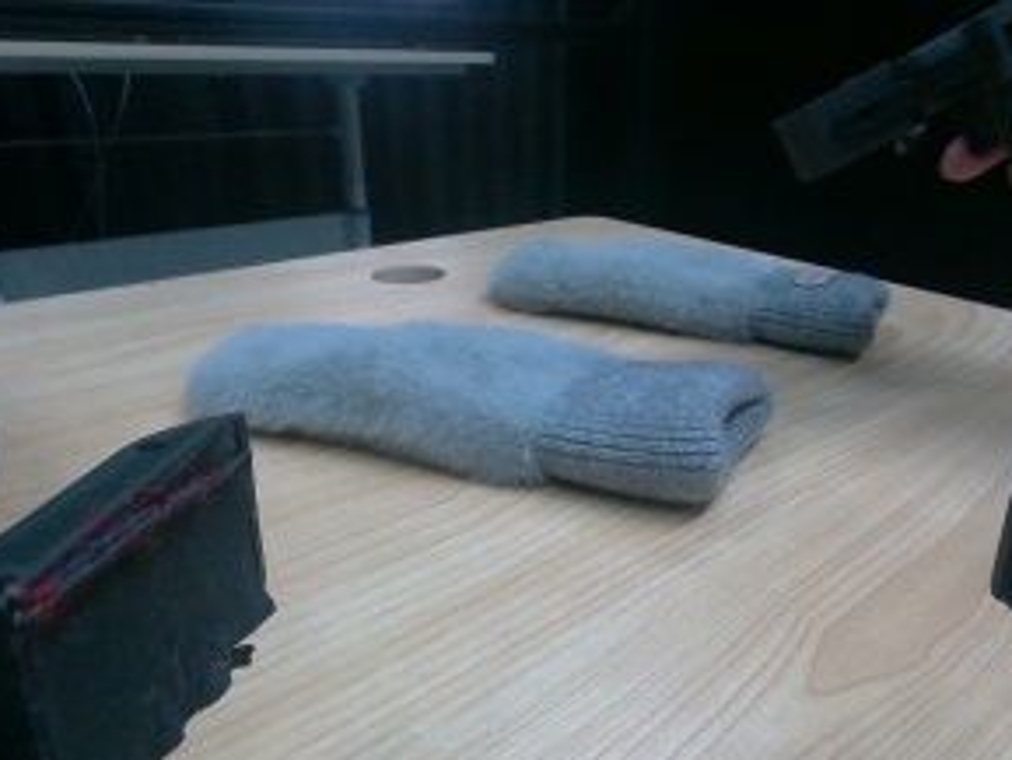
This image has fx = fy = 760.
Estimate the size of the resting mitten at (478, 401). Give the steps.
Actual span: about 21.3 cm
Endpoints: (203, 358), (746, 444)
Span in pixels = sqrt((746 - 203)^2 + (444 - 358)^2) = 550 px
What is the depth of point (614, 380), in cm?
27.0
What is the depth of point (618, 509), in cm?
25.2
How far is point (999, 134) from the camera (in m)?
0.26
